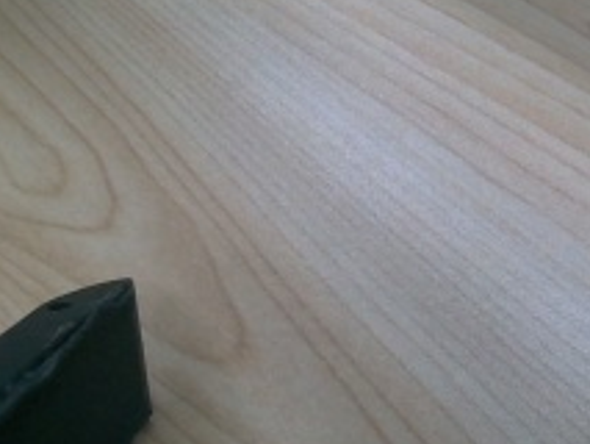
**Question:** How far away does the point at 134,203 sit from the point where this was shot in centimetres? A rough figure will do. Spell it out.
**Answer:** Twelve centimetres

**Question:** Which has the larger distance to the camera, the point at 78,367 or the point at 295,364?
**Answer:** The point at 295,364

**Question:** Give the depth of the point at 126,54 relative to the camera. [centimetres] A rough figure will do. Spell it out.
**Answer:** Fourteen centimetres

